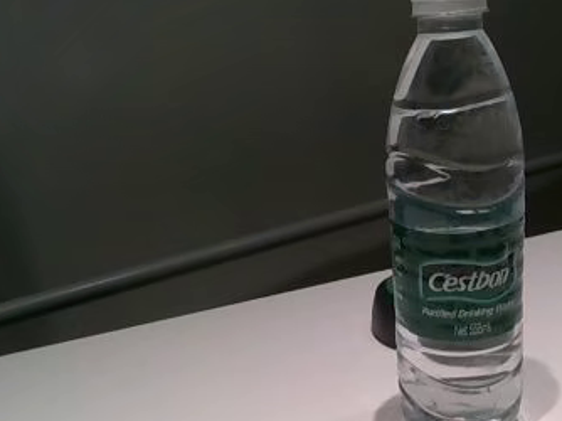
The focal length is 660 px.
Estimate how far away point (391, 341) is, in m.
0.422
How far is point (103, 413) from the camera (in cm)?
37.8
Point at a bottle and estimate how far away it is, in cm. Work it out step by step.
Pixel: (456, 165)
Edges: (390, 211), (523, 206)
Apparent size = sqrt((523 - 390)^2 + (211 - 206)^2) = 133 px
Physical size: about 5.6 cm
Depth = focal length * physical size / apparent size = 660 * 5.6 / 133 = 27.8 cm
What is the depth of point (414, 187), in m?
0.269
